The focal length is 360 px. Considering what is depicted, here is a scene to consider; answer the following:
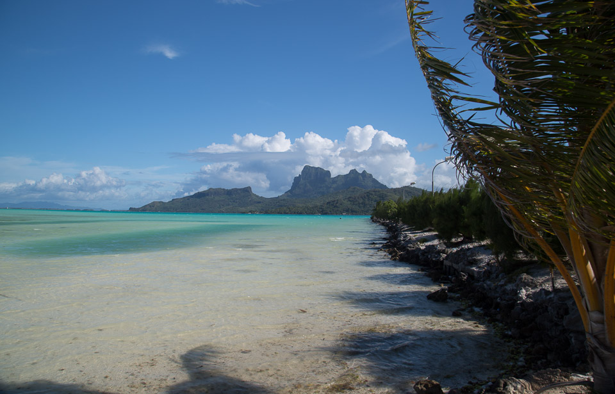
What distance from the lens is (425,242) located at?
26875mm

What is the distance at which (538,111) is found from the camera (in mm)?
3215

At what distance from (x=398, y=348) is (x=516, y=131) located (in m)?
5.17

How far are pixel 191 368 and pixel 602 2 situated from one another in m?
6.89

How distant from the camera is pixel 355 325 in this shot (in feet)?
28.3

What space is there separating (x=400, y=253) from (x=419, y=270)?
5858 millimetres

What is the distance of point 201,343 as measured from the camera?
7336 mm

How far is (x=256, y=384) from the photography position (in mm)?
5523

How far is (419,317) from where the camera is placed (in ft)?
30.5

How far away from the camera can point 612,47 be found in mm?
2996

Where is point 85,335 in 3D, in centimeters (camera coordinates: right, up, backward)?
(-476, -297, -770)

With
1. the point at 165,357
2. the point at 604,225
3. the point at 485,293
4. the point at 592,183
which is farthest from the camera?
the point at 485,293

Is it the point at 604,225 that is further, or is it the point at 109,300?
the point at 109,300

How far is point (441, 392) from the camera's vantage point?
15.7ft

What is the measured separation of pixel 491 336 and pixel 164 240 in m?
32.0

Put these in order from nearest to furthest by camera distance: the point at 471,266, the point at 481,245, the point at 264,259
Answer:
1. the point at 471,266
2. the point at 481,245
3. the point at 264,259

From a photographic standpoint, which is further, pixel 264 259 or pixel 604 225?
pixel 264 259

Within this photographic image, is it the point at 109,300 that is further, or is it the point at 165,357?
the point at 109,300

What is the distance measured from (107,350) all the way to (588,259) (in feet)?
25.8

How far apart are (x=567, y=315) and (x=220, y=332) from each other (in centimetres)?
698

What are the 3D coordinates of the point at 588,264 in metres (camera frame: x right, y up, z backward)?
(3.10, -0.74, -3.97)

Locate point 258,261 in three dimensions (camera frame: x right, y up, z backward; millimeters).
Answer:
(-2711, -3579, -19875)

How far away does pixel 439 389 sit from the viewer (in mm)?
4812
